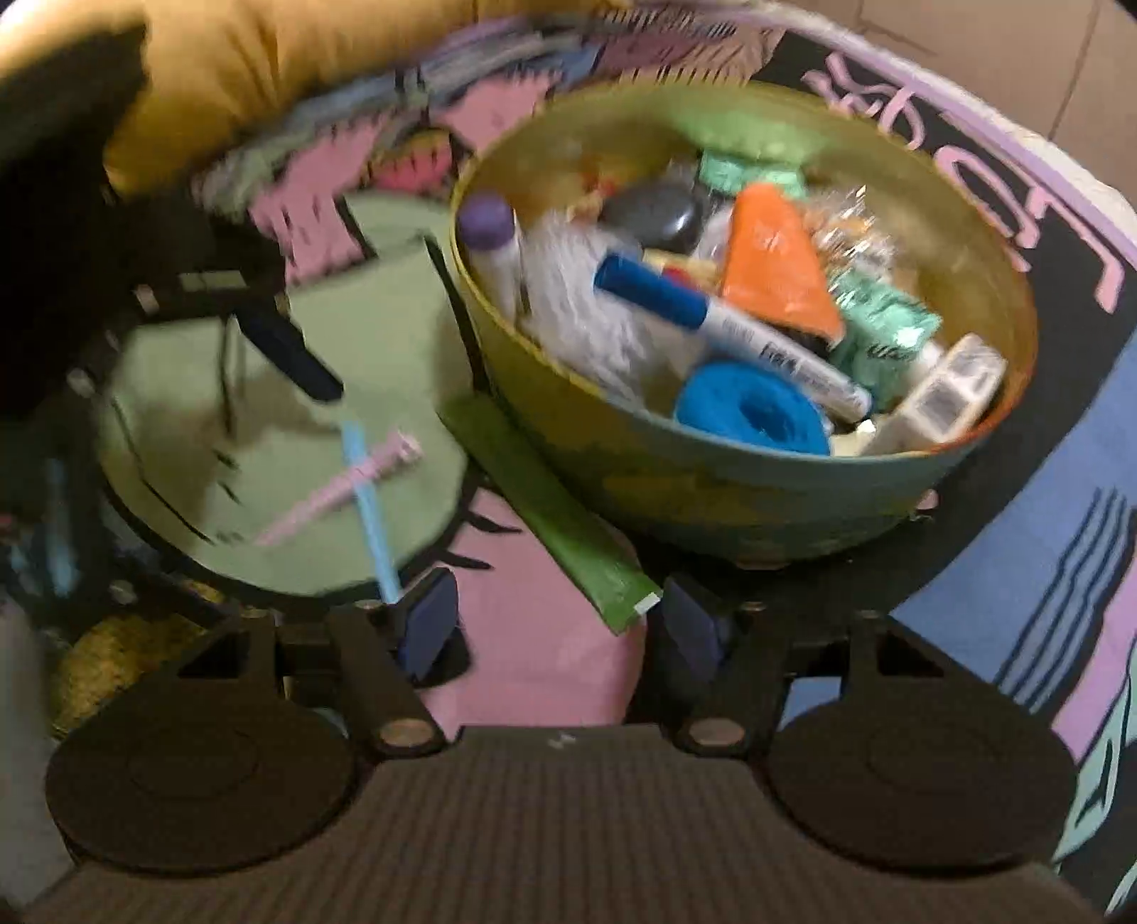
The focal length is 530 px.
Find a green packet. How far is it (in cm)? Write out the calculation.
Position in the image: (574, 537)
Edges: (526, 524), (566, 489)
Size in pixels = sqrt((566 - 526)^2 + (524 - 489)^2) = 53 px
Real size: about 2.0 cm
Depth = focal length * real size / size in pixels = 530 * 2.0 / 53 = 20.0 cm
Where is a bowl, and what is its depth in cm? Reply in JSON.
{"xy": [712, 495], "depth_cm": 15.3}
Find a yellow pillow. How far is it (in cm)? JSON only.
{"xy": [227, 65], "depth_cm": 30.1}
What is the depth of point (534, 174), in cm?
25.4
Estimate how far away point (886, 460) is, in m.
0.13
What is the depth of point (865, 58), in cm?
43.7
